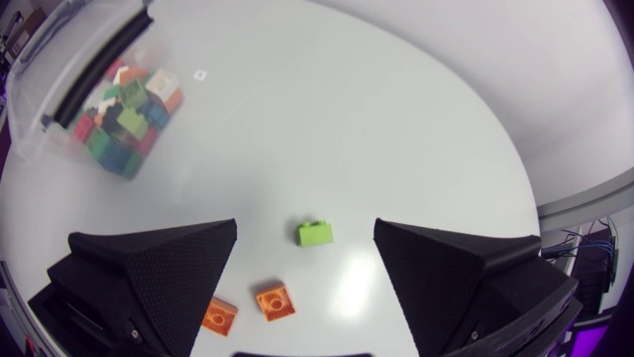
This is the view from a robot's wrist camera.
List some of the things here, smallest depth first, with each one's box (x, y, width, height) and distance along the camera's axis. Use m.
orange toy brick: [119, 67, 30, 20]; 0.146 m
lime green toy brick: [119, 79, 30, 30]; 0.164 m
orange toy brick: [202, 298, 36, 38]; 0.178 m
lime green toy brick: [117, 107, 32, 34]; 0.188 m
orange toy brick: [257, 285, 38, 36]; 0.196 m
lime green toy brick: [297, 221, 37, 26]; 0.211 m
lime green toy brick: [122, 153, 21, 25]; 0.211 m
orange toy brick: [164, 88, 19, 26]; 0.245 m

